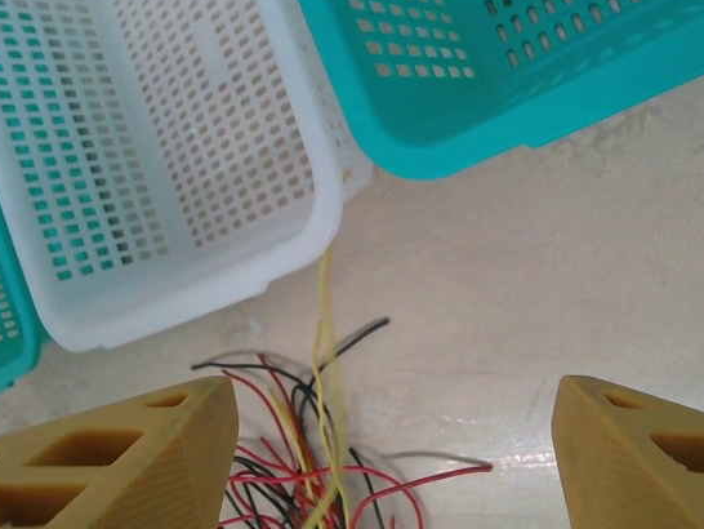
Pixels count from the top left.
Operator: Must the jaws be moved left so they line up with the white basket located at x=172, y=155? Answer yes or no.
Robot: Yes
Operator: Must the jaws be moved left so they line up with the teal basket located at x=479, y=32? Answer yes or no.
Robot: No
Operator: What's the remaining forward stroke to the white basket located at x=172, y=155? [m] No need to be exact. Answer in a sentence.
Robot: The white basket located at x=172, y=155 lies ahead of the gripper tips, along the gripper axis, by 0.31 m.
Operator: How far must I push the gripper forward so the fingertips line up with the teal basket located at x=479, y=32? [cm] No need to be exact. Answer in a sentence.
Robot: To be level with the teal basket located at x=479, y=32, the gripper must still advance 22 cm.
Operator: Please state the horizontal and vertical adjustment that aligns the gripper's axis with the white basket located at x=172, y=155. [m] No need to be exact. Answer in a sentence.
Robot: The alignment correction needed for the white basket located at x=172, y=155 in the gripper's own frame is 0.18 m left and 0.07 m down.
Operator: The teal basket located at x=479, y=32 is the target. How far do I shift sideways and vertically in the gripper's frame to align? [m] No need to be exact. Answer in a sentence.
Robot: The in-plane displacement from the gripper axis to the teal basket located at x=479, y=32 amounts to 0.04 m right and 0.04 m up.
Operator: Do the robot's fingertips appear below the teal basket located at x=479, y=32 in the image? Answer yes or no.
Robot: Yes.
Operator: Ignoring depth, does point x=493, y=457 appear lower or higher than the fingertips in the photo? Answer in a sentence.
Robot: In the photo, point x=493, y=457 appears lower than the fingertips.
